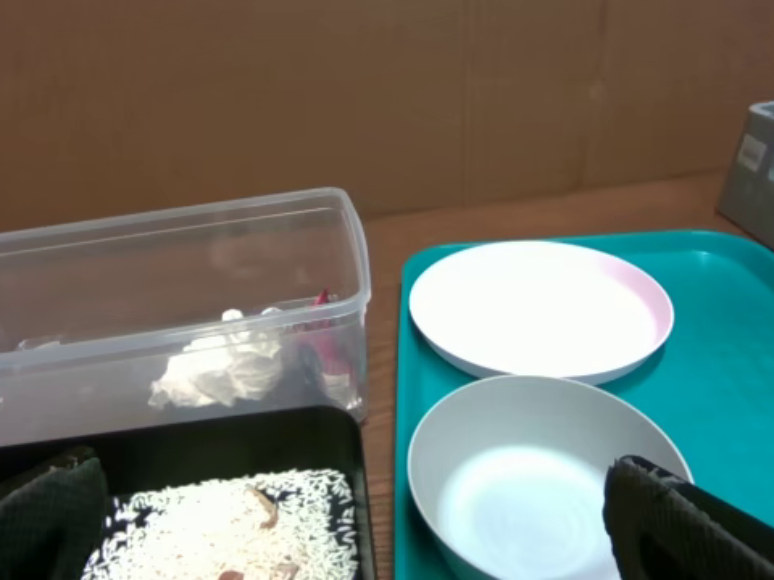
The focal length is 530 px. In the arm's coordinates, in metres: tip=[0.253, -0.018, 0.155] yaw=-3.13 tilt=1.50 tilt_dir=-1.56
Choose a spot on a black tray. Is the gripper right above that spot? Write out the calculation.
Black tray: pixel (183, 453)
Spot straight below the gripper: below the picture
Offset right in the picture ≈ -0.108 m
Offset up in the picture ≈ 0.139 m
Picture right, in the arm's axes = (cos(yaw), sin(yaw)) = (cos(-3.13), sin(-3.13)) = (-1.000, -0.012)
Picture up, in the arm's axes = (-sin(yaw), cos(yaw)) = (0.012, -1.000)
Move = offset right · picture right + offset up · picture up = -0.108 · (-1.000, -0.012) + 0.139 · (0.012, -1.000) = (0.110, -0.138) m
Goal = tip + move = (0.253, -0.018) + (0.110, -0.138) = (0.363, -0.156) m
Distance to move = √(0.110² + (-0.138)²) = 0.176 m
Lined up (within 0.02 m)? 0.176 ≥ 0.02, so no
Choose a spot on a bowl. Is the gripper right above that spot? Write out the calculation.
Bowl: pixel (520, 442)
Spot straight below the gripper: below the picture
Offset right in the picture ≈ 0.077 m
Offset up in the picture ≈ 0.139 m
Picture right, in the arm's axes = (cos(yaw), sin(yaw)) = (cos(-3.13), sin(-3.13)) = (-1.000, -0.012)
Picture up, in the arm's axes = (-sin(yaw), cos(yaw)) = (0.012, -1.000)
Move = offset right · picture right + offset up · picture up = 0.077 · (-1.000, -0.012) + 0.139 · (0.012, -1.000) = (-0.075, -0.140) m
Goal = tip + move = (0.253, -0.018) + (-0.075, -0.140) = (0.178, -0.158) m
Distance to move = √((-0.075)² + (-0.140)²) = 0.159 m
Lined up (within 0.02 m)? 0.159 ≥ 0.02, so no
